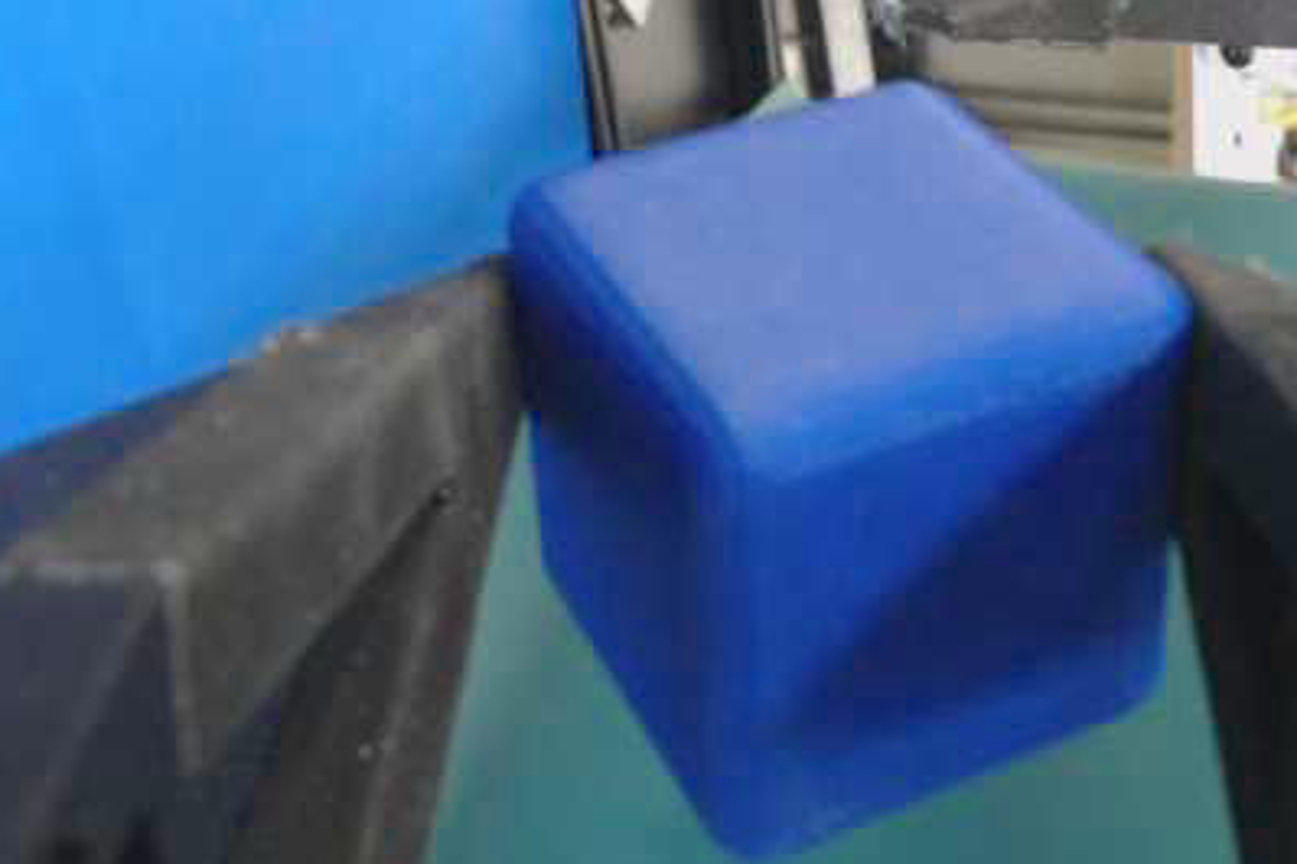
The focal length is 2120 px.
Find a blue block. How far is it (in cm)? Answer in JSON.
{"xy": [848, 379], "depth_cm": 13.9}
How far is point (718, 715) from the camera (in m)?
0.145
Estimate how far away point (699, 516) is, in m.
0.138
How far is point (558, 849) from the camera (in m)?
0.598
